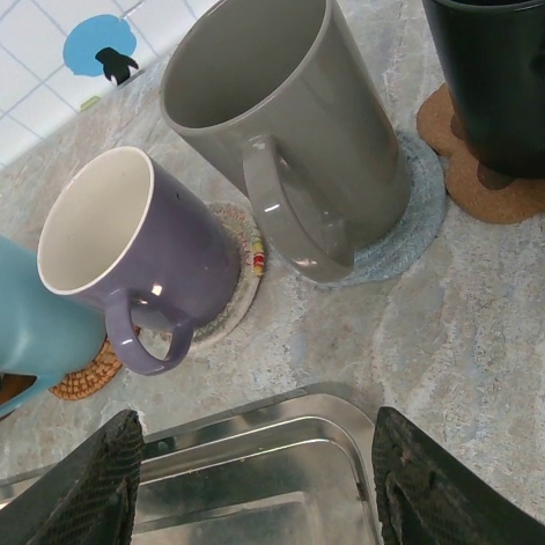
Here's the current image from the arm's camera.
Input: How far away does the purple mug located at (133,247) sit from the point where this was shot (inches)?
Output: Looks like 8.2 in.
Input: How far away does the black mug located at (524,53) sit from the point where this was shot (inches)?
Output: Looks like 5.8 in.
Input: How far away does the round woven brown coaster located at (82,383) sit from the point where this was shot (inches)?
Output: Looks like 12.7 in.
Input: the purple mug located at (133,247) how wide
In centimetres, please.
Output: Somewhere near 11.4 cm.
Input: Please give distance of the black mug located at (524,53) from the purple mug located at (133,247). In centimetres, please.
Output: Just about 16.8 cm.
